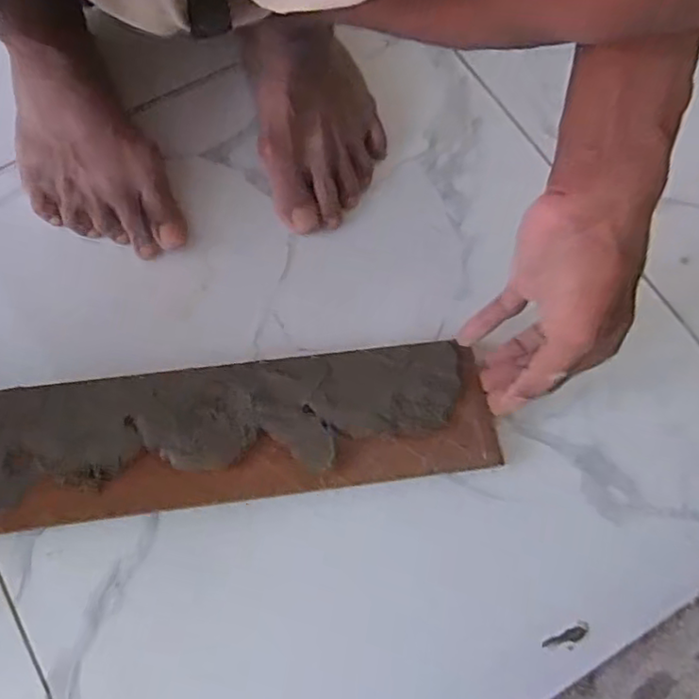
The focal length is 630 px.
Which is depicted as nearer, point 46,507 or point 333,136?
point 46,507

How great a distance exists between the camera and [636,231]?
35.0 centimetres

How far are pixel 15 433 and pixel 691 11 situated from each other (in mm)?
360

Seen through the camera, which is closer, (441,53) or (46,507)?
(46,507)

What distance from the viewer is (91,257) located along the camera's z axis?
437 millimetres

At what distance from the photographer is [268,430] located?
396mm

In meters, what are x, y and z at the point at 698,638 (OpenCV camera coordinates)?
(0.195, 0.171, 0.435)

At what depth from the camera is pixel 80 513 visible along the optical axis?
1.146 feet

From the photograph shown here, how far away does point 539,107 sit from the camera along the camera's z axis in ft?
1.818

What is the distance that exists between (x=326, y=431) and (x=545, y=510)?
0.535ft

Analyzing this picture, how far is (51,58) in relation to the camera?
39.0cm

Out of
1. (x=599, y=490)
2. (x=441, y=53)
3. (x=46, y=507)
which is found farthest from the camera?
(x=441, y=53)

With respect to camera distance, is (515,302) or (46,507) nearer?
(46,507)

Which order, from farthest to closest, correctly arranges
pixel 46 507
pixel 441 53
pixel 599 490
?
pixel 441 53 > pixel 599 490 > pixel 46 507

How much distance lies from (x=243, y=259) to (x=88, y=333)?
0.127 m

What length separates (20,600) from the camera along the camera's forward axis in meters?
0.354

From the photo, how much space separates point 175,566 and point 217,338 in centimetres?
15.7

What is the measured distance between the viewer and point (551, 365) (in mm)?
361

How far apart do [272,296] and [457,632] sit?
25.1 cm

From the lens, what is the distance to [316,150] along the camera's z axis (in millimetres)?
471

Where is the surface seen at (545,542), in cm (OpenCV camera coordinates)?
(11.9, 12.7, 45.9)

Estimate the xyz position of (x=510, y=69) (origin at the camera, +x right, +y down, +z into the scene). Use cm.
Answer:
(12.2, -23.3, 56.3)
